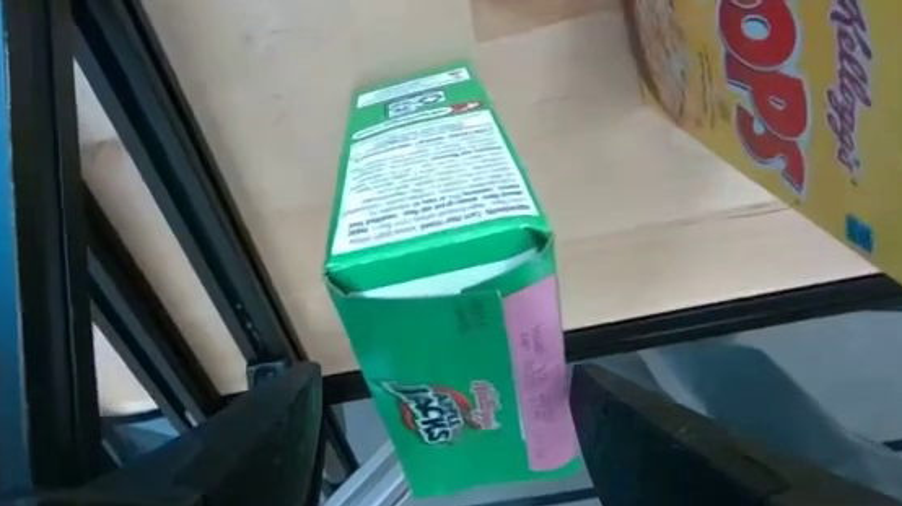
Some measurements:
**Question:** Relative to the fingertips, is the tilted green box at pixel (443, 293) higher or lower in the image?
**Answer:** higher

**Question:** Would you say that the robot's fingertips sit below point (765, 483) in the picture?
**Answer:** no

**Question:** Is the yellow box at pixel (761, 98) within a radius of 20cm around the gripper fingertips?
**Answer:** yes

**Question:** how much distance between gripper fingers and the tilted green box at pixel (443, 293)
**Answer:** 2.5cm

